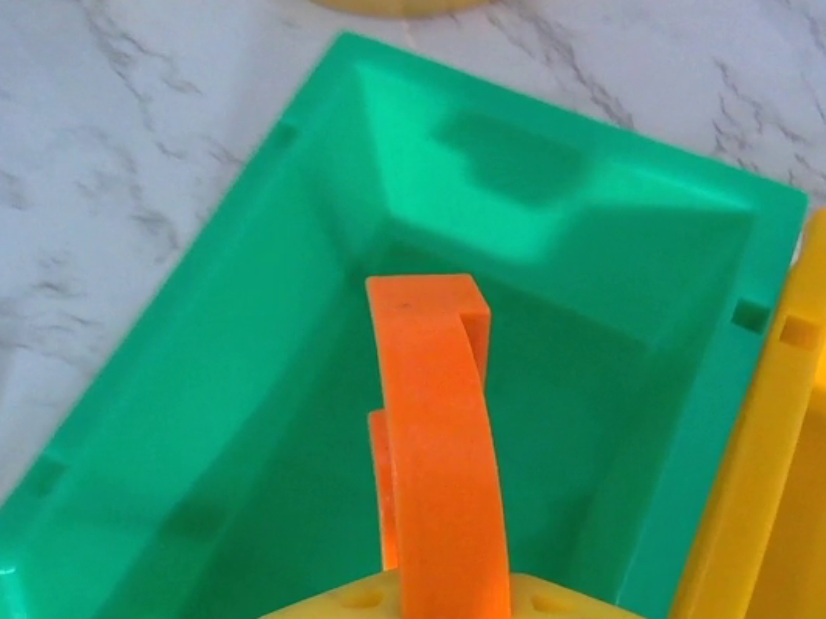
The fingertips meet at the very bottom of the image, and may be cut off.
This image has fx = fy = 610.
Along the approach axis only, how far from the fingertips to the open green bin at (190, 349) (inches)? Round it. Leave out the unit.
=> 2
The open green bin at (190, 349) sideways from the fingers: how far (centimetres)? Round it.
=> 6 to the left
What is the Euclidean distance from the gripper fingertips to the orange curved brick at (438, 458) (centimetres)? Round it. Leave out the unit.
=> 3
